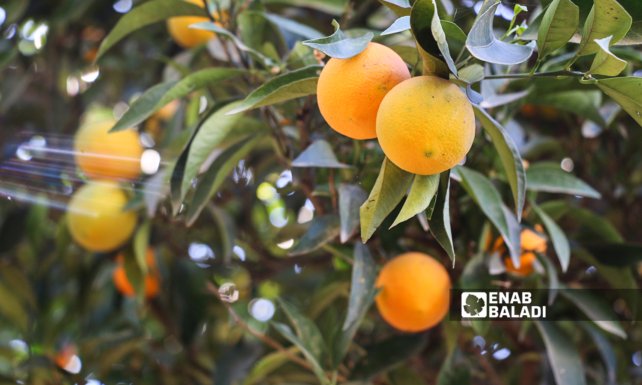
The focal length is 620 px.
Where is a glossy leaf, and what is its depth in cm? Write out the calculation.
Location: (506, 158)
Edge pixels: (474, 105), (520, 219)
Size in the image = √((520 − 474)² + (219 − 105)²) = 123 px
Physical size ≈ 9.0 cm
Depth = focal length × physical size / size in the image = 620 × 9.0 / 123 = 45.4 cm
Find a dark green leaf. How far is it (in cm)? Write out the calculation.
Location: (282, 88)
Edge pixels: (227, 114), (322, 68)
Size in the image = √((322 − 227)² + (114 − 68)²) = 106 px
Physical size ≈ 7.8 cm
Depth = focal length × physical size / size in the image = 620 × 7.8 / 106 = 45.6 cm
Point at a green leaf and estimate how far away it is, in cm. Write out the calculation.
Location: (172, 93)
Edge pixels: (109, 131), (245, 70)
Size in the image = √((245 − 109)² + (131 − 70)²) = 149 px
Physical size ≈ 12.9 cm
Depth = focal length × physical size / size in the image = 620 × 12.9 / 149 = 53.7 cm
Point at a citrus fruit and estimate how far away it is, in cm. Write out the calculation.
Location: (426, 125)
Edge pixels: (377, 137), (473, 114)
Size in the image = √((473 − 377)² + (137 − 114)²) = 99 px
Physical size ≈ 6.1 cm
Depth = focal length × physical size / size in the image = 620 × 6.1 / 99 = 38.2 cm
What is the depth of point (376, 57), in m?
0.423
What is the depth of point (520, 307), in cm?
66.4
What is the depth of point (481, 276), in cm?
61.3
